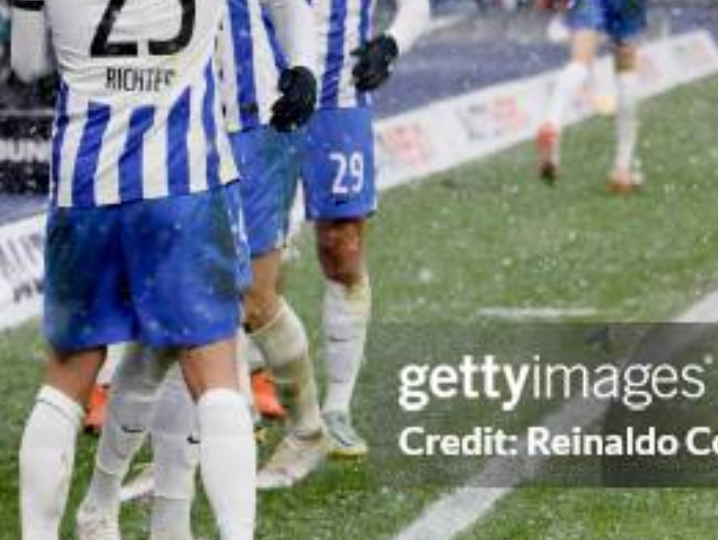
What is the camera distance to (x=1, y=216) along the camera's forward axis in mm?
29498

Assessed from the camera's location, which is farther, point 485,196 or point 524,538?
point 485,196

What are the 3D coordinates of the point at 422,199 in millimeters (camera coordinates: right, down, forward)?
(384, -425, 30958)

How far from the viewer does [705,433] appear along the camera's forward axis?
17093mm

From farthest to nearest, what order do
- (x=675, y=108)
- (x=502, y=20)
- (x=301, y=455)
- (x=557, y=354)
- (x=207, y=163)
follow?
(x=502, y=20) → (x=675, y=108) → (x=557, y=354) → (x=301, y=455) → (x=207, y=163)

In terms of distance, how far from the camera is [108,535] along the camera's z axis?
13.1 m

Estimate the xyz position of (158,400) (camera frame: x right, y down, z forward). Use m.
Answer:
(-0.52, 0.34, 13.20)

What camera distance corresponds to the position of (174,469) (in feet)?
43.5

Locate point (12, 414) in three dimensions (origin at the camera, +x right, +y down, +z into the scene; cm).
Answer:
(-123, 51, 1806)

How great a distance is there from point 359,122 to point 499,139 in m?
21.5

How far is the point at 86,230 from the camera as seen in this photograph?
1223cm

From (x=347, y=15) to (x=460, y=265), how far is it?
8.72 metres

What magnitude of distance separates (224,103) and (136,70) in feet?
8.92

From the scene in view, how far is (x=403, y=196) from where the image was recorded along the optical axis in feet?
103

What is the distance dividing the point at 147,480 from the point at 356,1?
186cm

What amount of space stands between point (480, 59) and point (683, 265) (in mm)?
29724

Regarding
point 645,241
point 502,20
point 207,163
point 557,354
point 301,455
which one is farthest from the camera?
point 502,20

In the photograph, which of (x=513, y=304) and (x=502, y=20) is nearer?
(x=513, y=304)

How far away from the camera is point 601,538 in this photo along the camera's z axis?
1411 centimetres

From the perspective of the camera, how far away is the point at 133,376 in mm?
12891

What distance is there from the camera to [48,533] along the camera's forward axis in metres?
12.6

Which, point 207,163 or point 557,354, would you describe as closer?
point 207,163

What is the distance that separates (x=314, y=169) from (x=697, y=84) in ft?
103
